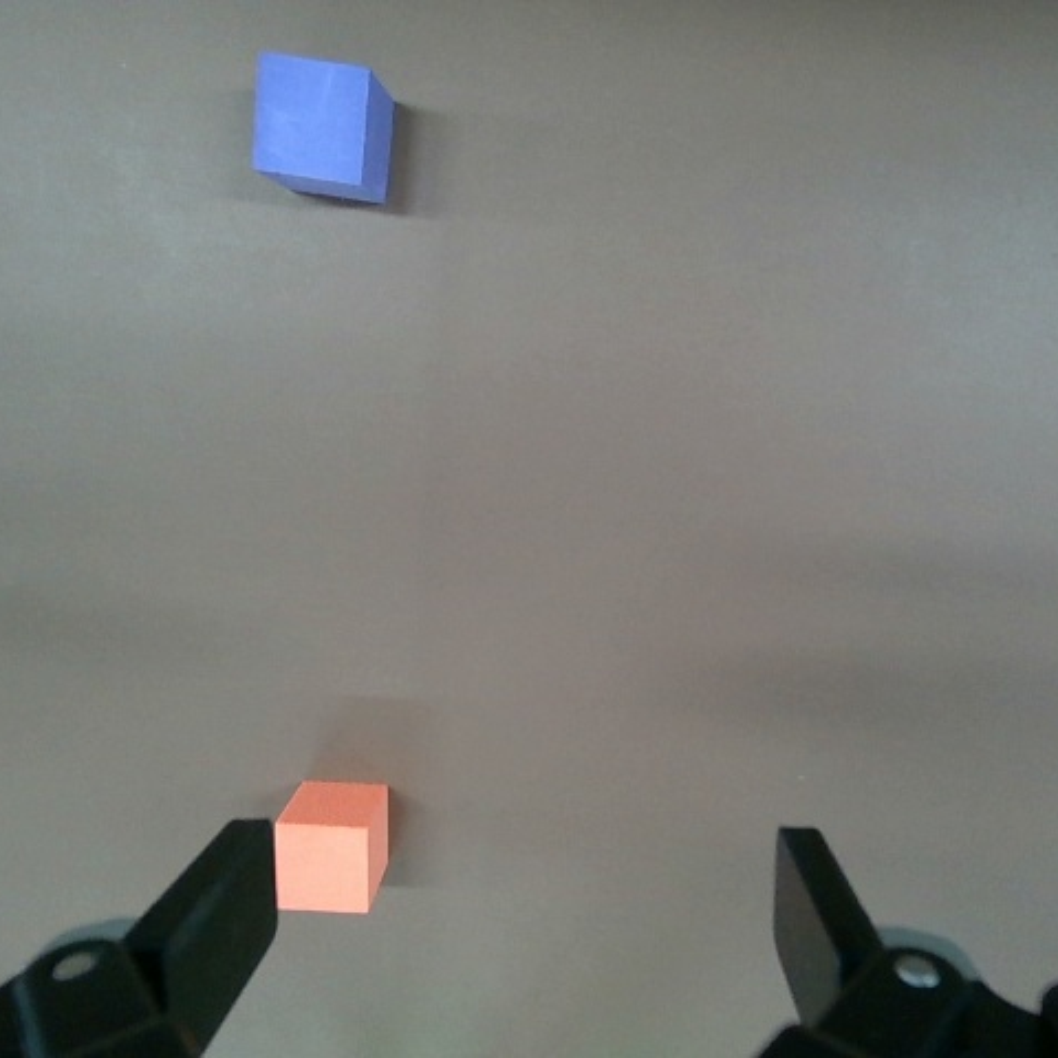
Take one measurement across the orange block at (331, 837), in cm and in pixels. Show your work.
True size ~ 8.3 cm
Edge pixels: (331, 783), (331, 911)
Size in the image = 911 - 783 = 128 px
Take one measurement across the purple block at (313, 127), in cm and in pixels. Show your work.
True size ~ 7.7 cm
Edge pixels: (254, 118), (393, 139)
Size in the image = sqrt((393 - 254)**2 + (139 - 118)**2) = 141 px
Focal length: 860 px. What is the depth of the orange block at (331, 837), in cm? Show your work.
Distance from the camera = focal length * true size / size in the image = 860 * 8.3 / 128 = 55.8 cm
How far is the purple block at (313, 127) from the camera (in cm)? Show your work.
Distance from the camera = focal length * true size / size in the image = 860 * 7.7 / 141 = 47.0 cm
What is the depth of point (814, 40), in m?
0.505
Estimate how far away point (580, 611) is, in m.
0.575
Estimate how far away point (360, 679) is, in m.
0.583
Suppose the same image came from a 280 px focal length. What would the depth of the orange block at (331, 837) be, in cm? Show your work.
Distance from the camera = focal length * true size / size in the image = 280 * 8.3 / 128 = 18.2 cm
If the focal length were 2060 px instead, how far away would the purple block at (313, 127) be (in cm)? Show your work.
Distance from the camera = focal length * true size / size in the image = 2060 * 7.7 / 141 = 112.5 cm
